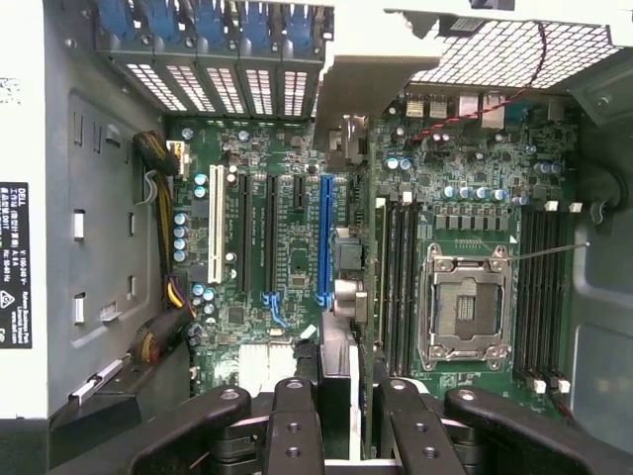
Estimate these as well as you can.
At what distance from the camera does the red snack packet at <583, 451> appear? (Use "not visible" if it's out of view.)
not visible
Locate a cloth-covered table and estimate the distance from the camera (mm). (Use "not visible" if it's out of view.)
not visible
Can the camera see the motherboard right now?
Yes.
